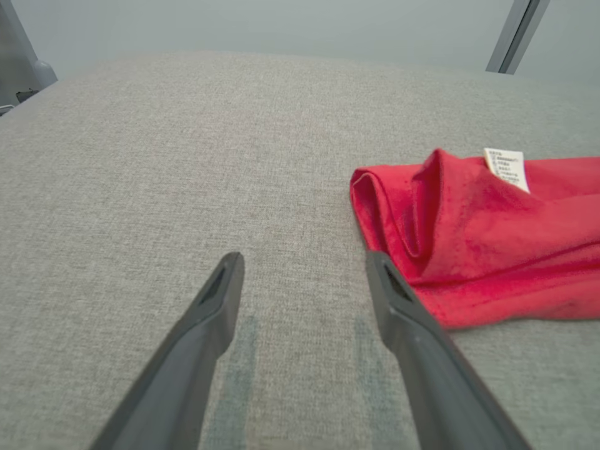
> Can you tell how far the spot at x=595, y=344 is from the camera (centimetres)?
Somewhere near 12.0 cm.
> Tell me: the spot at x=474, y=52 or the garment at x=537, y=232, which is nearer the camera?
The garment at x=537, y=232 is closer to the camera.
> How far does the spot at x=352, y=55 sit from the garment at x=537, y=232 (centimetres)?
They're about 59.4 cm apart.
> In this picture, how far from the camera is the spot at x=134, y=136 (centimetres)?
Looks like 22.2 cm.
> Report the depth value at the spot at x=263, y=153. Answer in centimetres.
I'd estimate 20.4 cm.
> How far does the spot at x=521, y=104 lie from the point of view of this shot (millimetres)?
The depth is 271 mm.
